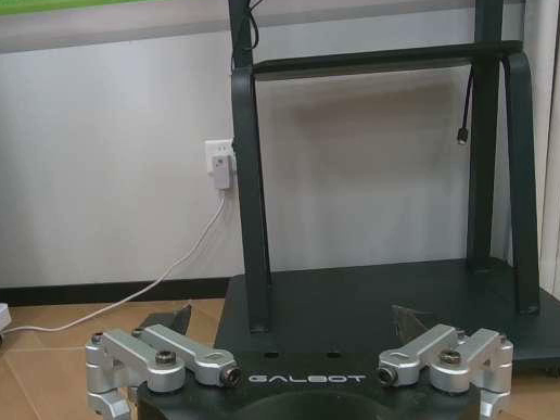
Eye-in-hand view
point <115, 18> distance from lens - 1014 millimetres.
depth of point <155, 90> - 1054 millimetres.
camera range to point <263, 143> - 1081 millimetres.
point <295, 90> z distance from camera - 1044 millimetres.
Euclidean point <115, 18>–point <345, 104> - 593 millimetres.
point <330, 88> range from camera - 1040 millimetres.
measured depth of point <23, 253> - 1178 millimetres.
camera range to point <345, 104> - 1049 millimetres.
